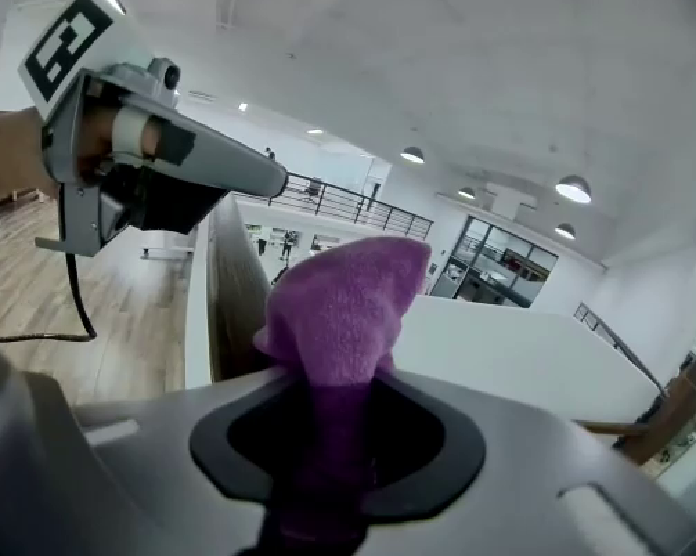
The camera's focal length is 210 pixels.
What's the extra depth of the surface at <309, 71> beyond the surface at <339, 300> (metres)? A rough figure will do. 2.7 meters farther.
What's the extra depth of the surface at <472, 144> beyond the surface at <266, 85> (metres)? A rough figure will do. 1.1 meters farther.
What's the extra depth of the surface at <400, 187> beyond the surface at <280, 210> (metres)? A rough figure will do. 1.4 meters farther.
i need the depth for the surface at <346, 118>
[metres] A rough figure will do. I'd say 3.9 meters.
